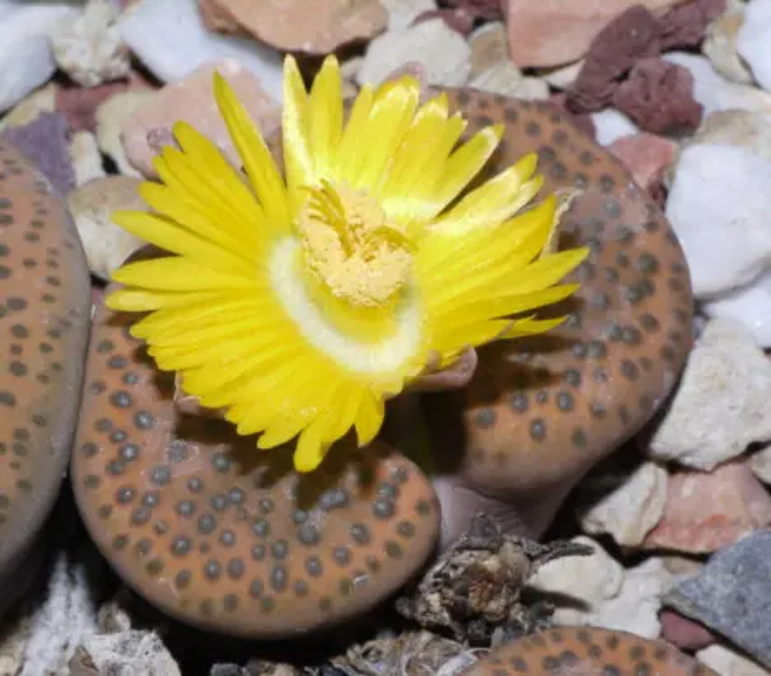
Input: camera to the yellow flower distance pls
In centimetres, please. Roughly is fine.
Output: 12 cm.
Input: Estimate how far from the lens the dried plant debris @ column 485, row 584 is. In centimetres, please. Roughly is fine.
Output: 12 cm.
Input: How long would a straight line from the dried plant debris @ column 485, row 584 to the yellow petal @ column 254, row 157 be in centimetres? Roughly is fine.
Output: 3 cm.
